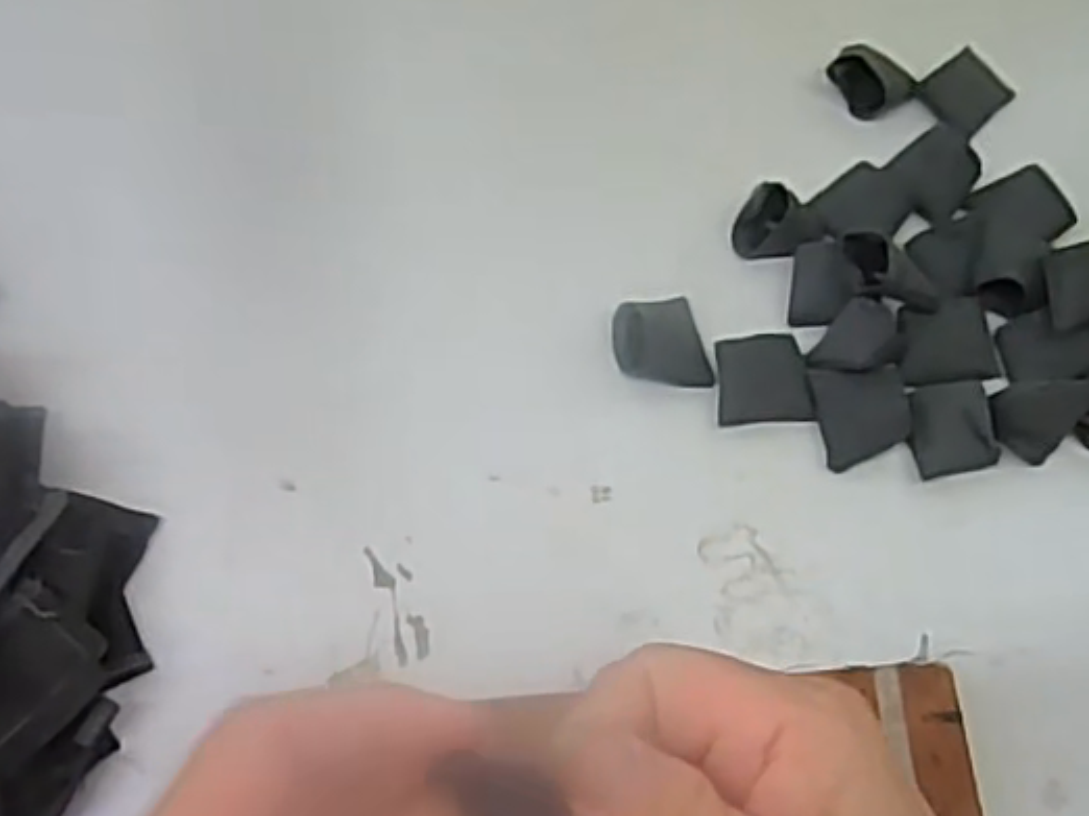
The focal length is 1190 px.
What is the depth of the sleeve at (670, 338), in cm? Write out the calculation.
Endpoints: (611, 346), (707, 346)
Actual size ≈ 4.1 cm
Size in the image = 707 − 611 = 96 px
Depth = focal length × actual size / size in the image = 1190 × 4.1 / 96 = 50.8 cm
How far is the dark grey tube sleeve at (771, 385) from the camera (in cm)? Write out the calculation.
Endpoints: (715, 379), (809, 379)
Actual size ≈ 3.9 cm
Size in the image = 809 − 715 = 94 px
Depth = focal length × actual size / size in the image = 1190 × 3.9 / 94 = 49.4 cm
